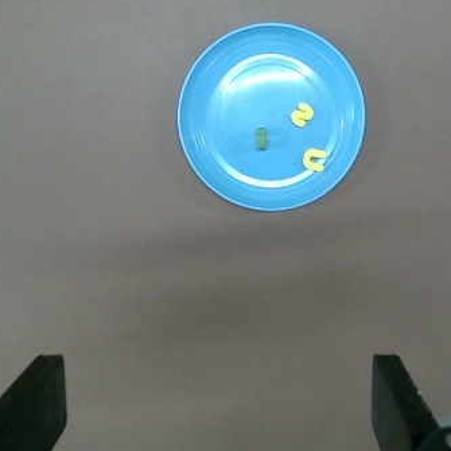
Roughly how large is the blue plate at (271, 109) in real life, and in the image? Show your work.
Physical size ≈ 19.9 cm
Edges: (271, 23), (271, 210)
Apparent size = 210 − 23 = 187 px
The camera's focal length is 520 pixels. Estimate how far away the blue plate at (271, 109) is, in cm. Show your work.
Depth = focal length × physical size / apparent size = 520 × 19.9 / 187 = 55.3 cm
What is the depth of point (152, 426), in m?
0.612
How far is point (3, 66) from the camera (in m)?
0.563
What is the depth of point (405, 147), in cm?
58.5
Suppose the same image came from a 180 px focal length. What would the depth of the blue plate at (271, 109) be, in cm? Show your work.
Depth = focal length × physical size / apparent size = 180 × 19.9 / 187 = 19.2 cm
